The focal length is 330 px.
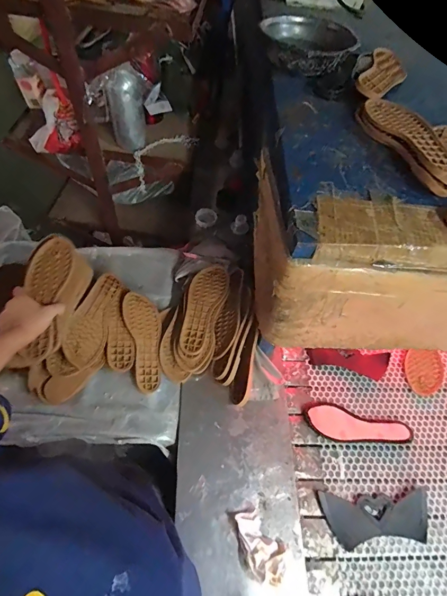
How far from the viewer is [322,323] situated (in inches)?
25.16

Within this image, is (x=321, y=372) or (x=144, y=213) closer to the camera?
(x=321, y=372)

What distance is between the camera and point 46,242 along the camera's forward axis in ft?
2.248

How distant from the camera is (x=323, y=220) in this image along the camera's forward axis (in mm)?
508

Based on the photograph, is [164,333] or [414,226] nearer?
[414,226]

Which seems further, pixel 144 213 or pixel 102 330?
pixel 144 213

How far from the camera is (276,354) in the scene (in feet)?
2.727

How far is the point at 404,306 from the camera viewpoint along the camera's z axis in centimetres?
58.2

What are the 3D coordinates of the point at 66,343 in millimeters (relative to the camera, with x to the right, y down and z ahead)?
(-326, 95, 696)

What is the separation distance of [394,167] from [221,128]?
2.637ft

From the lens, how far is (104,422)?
68.8 cm

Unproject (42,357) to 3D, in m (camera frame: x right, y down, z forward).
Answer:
(-0.336, 0.110, 0.622)

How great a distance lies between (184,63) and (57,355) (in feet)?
3.378

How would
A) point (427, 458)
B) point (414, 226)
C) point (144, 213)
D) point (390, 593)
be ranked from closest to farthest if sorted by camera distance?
point (414, 226), point (390, 593), point (427, 458), point (144, 213)

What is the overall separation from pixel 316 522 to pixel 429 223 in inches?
23.06

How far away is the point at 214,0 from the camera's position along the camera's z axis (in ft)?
3.770

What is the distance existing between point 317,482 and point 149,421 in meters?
0.372

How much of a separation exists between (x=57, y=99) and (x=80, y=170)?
370 millimetres

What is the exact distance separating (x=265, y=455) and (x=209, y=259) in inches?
19.15

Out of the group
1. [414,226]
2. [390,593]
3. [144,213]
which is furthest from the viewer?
[144,213]

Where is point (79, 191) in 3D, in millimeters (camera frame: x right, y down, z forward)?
(-488, -359, 1130)

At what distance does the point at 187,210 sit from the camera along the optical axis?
4.145 ft

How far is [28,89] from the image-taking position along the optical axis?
841 mm
